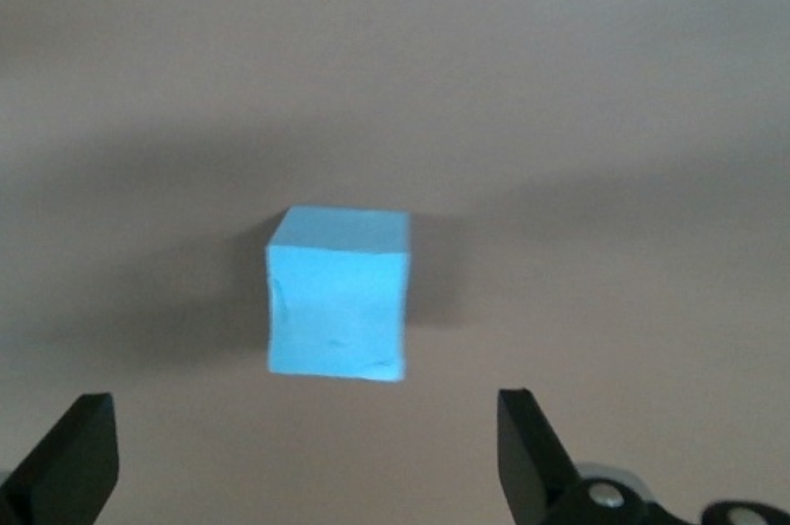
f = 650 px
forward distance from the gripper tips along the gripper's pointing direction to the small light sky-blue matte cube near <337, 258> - 10.5 centimeters.
